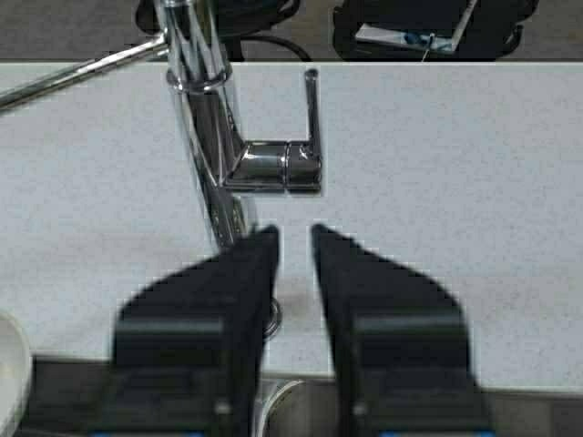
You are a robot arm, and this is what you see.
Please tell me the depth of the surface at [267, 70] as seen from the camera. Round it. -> Roughly 0.83 m.
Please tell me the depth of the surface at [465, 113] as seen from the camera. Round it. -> Roughly 0.73 m.
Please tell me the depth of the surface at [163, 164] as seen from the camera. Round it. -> Roughly 0.68 m.
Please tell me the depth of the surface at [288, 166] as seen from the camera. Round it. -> Roughly 0.38 m.
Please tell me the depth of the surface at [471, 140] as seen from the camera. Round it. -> Roughly 0.69 m.
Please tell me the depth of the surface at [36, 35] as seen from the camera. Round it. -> Roughly 2.59 m.
